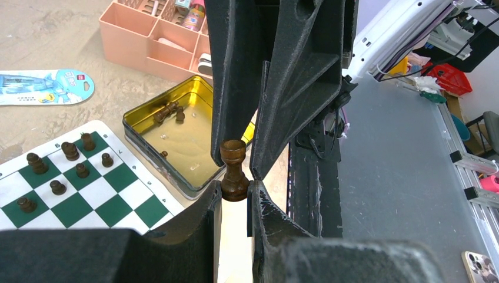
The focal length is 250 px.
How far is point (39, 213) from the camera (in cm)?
33.2
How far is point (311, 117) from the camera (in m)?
0.148
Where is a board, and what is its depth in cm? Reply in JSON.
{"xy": [118, 198], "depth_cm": 37.5}
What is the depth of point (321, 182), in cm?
51.5
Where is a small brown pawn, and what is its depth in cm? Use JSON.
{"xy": [26, 204], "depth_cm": 31.8}
